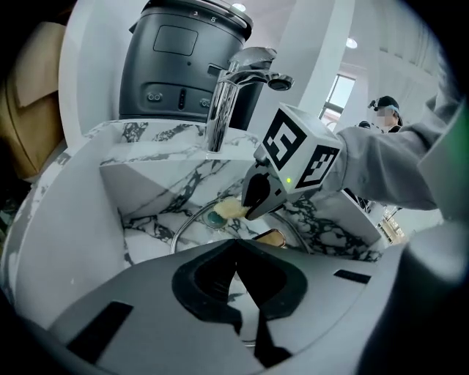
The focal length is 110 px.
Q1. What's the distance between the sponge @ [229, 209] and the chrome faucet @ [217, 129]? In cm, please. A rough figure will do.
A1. 16

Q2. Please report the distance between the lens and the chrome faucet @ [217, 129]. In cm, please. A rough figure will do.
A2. 20

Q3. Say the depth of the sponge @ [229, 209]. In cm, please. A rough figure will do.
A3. 23

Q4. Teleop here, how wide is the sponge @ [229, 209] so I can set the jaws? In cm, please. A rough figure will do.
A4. 6

